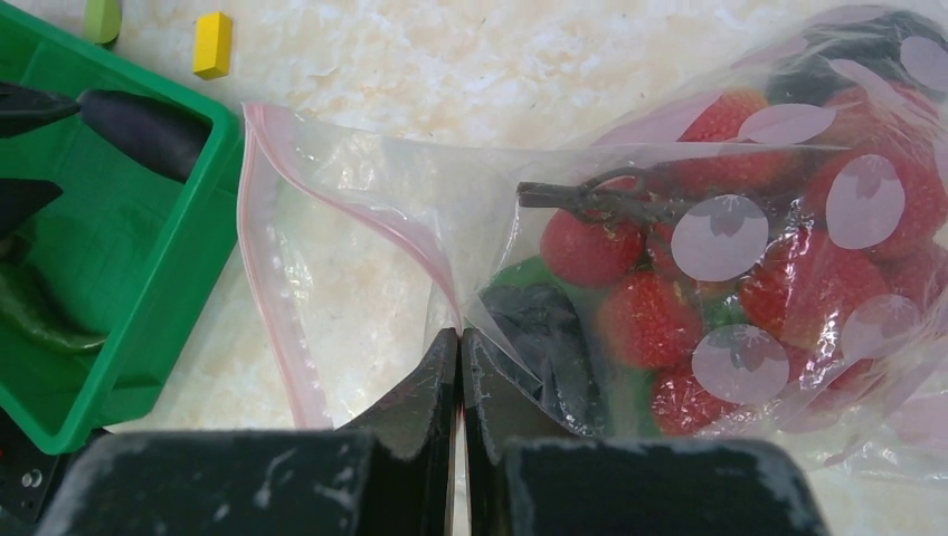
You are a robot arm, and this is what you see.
* **the red fruit at (646, 321) est. width:** 3 centimeters.
* **farther target (the green tray at (130, 240), the bag at (692, 265)):** The green tray.
